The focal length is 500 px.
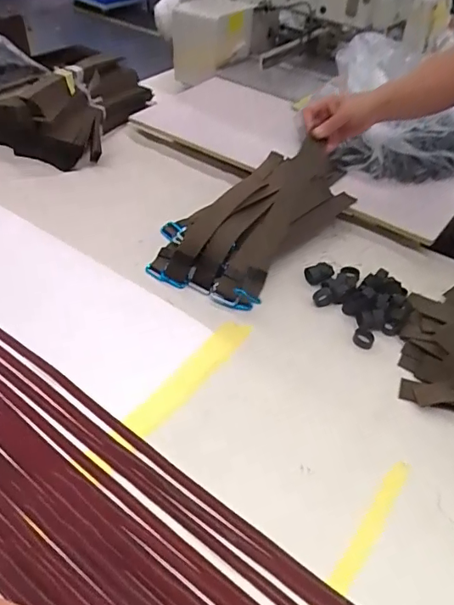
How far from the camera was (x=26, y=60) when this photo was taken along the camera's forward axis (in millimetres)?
1359

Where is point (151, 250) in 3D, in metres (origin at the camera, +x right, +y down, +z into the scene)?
(-0.185, -0.126, 1.220)

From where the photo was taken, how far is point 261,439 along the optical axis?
715 mm

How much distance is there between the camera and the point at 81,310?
42.92 inches

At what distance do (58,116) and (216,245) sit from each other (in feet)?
1.853

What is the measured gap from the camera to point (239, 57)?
1.521 metres

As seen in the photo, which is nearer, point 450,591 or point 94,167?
point 450,591

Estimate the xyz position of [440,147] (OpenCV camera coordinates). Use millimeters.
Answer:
(463, -335, 1094)

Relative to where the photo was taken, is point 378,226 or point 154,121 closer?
point 378,226

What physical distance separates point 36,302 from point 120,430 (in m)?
0.520

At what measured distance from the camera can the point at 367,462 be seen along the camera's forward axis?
683mm

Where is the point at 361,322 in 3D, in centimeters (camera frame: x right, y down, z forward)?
(23.1, 3.4, 85.9)

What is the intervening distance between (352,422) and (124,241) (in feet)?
2.413

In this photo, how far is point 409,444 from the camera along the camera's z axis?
0.700 meters

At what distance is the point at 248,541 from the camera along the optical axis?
0.604 meters

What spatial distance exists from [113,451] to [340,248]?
0.592 metres

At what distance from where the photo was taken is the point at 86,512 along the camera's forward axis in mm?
614

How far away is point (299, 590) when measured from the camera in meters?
0.565

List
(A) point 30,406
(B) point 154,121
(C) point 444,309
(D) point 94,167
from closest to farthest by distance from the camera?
(A) point 30,406
(C) point 444,309
(D) point 94,167
(B) point 154,121

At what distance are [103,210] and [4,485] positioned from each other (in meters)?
0.715

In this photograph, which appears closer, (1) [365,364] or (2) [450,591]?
(2) [450,591]

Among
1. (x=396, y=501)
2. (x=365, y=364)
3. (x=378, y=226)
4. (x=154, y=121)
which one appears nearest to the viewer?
(x=396, y=501)

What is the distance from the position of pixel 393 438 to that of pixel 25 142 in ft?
3.365
